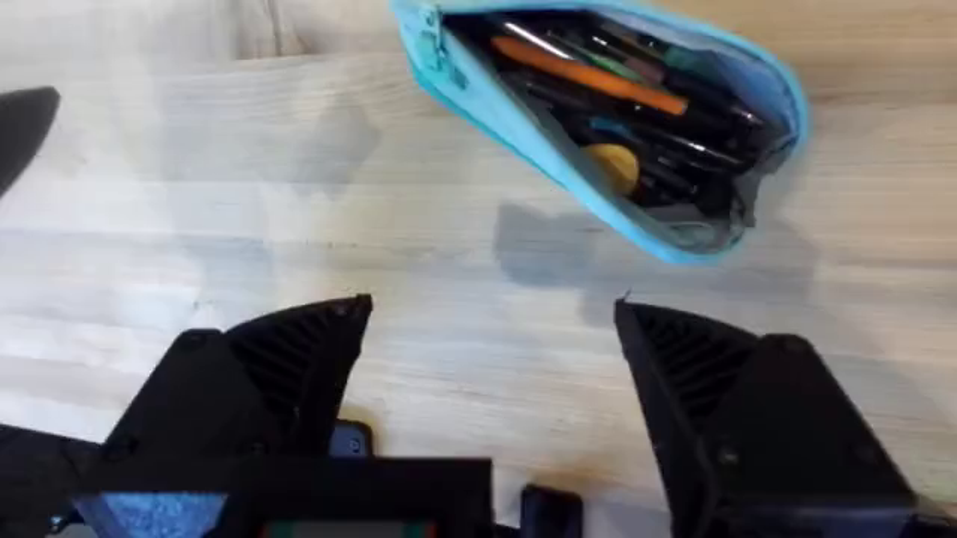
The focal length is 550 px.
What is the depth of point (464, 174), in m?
0.374
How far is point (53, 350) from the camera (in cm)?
54.8
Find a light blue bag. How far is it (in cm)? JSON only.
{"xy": [685, 239], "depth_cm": 27.2}
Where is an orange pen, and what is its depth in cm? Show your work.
Location: (524, 53)
Edge pixels: (492, 42), (684, 110)
Size in pixels = sqrt((684 - 492)^2 + (110 - 42)^2) = 204 px
Physical size ≈ 11.0 cm
Distance = focal length * physical size / size in pixels = 550 * 11.0 / 204 = 29.7 cm
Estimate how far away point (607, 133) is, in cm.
30.5
